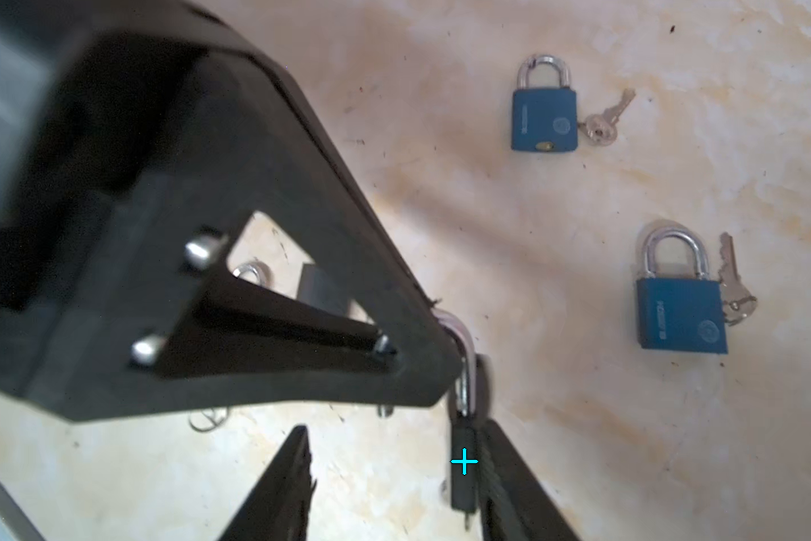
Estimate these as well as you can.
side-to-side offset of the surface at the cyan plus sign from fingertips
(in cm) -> 1.7 cm to the right
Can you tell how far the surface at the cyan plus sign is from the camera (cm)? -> approximately 8.2 cm
